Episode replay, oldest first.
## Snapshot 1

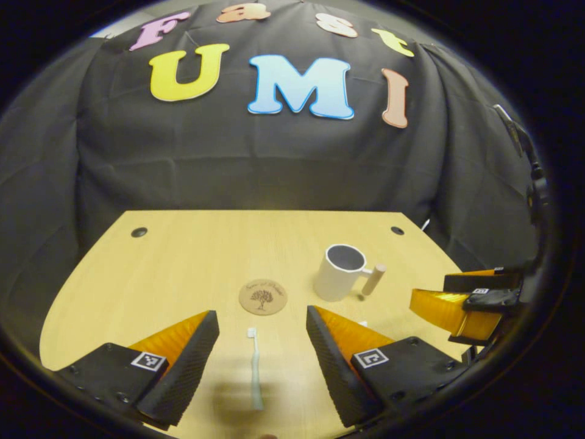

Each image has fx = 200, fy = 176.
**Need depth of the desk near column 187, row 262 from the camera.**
43.4 centimeters

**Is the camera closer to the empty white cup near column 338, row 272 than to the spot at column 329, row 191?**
Yes

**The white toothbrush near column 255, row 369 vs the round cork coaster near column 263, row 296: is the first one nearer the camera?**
Yes

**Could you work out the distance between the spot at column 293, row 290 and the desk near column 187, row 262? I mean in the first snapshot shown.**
27.9 centimeters

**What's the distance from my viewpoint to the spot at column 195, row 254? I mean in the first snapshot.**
46.6 centimeters

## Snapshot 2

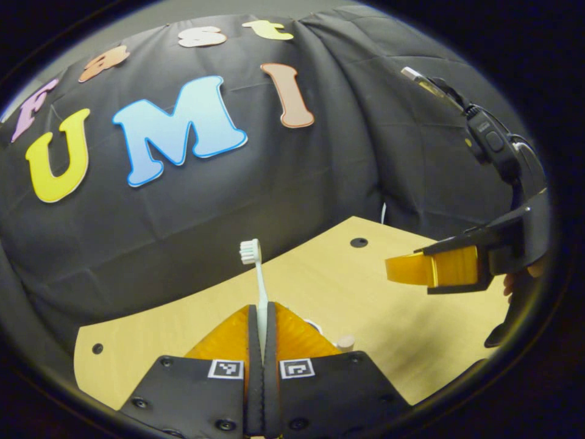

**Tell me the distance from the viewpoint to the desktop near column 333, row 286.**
42.4 centimeters

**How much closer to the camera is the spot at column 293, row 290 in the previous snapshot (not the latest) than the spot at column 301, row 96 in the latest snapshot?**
12.6 centimeters

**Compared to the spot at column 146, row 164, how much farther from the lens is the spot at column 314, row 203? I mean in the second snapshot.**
27.9 centimeters

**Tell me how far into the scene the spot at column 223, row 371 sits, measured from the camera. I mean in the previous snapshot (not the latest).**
21.5 centimeters

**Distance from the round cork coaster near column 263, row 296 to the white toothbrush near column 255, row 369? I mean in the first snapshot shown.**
18.2 centimeters

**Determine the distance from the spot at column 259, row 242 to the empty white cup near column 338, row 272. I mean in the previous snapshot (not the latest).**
28.5 centimeters

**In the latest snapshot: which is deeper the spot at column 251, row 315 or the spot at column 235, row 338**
The spot at column 251, row 315

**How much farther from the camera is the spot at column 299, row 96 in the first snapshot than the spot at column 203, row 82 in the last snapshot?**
17.8 centimeters

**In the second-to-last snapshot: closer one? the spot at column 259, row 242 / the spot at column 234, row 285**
The spot at column 234, row 285

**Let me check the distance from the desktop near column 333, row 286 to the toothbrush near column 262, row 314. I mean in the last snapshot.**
35.1 centimeters

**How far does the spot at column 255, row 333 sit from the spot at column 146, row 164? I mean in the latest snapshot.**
55.9 centimeters

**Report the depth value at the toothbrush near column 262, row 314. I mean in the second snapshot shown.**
11.1 centimeters

